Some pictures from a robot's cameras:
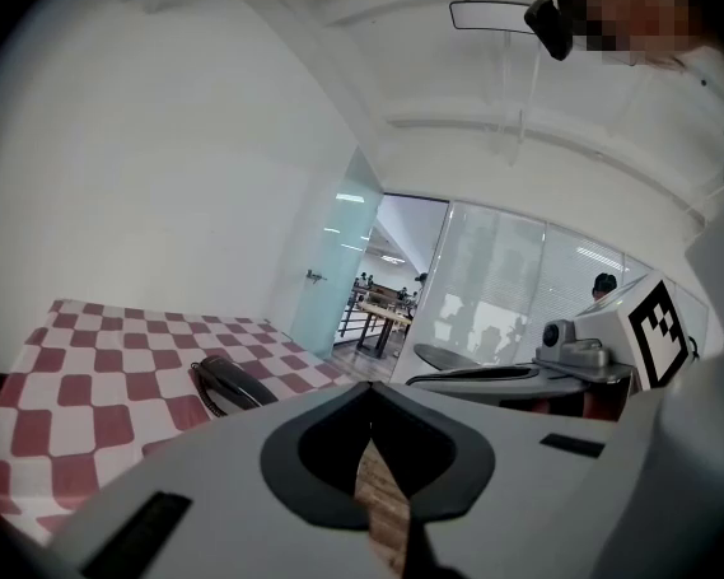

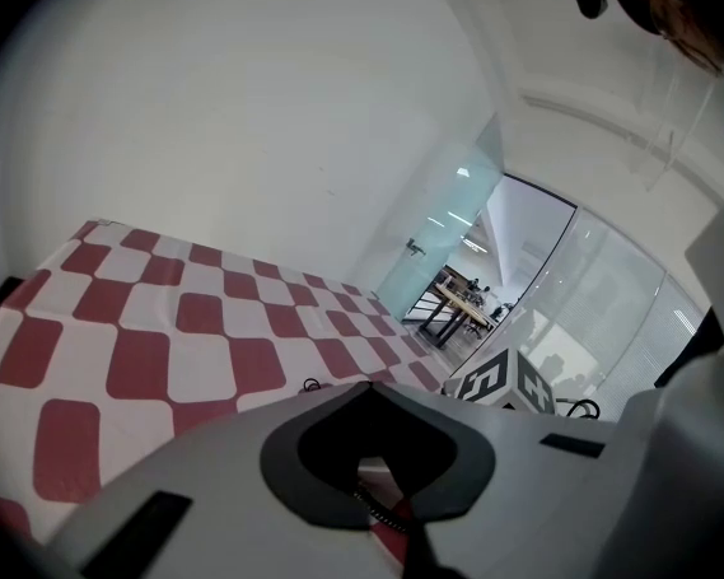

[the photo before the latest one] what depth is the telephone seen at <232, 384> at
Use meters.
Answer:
Depth: 0.31 m.
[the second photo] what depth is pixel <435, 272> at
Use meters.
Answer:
2.06 m, roughly.
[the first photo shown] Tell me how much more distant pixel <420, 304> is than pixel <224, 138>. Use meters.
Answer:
That's about 1.27 m.
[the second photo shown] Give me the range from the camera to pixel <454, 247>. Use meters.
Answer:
It's roughly 1.98 m from the lens.
